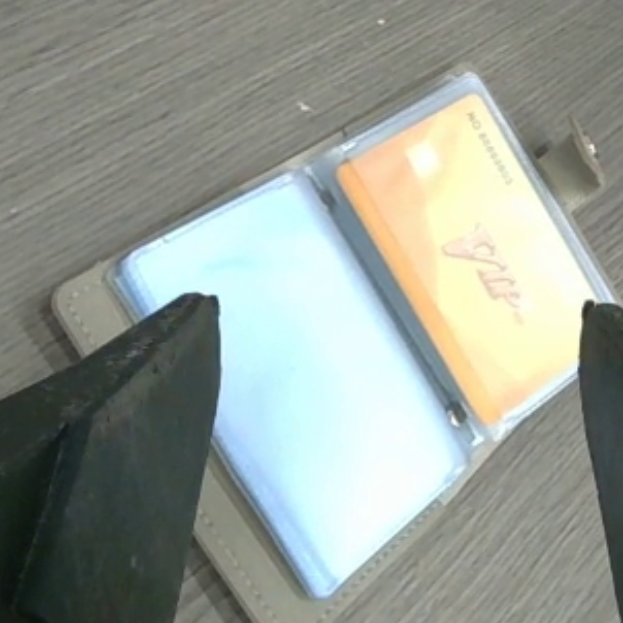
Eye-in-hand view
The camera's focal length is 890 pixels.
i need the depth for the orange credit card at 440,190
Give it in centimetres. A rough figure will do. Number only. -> 26
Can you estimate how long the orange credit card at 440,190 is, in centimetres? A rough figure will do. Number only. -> 9
